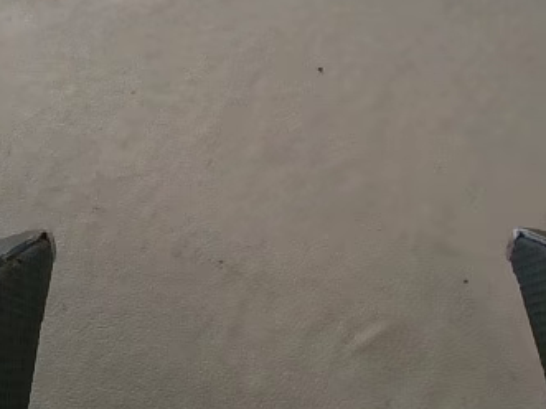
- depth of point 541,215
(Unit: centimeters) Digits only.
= 13.9
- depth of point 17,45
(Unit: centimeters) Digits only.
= 14.7
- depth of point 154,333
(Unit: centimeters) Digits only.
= 11.5
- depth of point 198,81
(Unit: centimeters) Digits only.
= 14.8
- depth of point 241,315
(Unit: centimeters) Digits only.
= 11.9
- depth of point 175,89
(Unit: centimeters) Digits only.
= 14.6
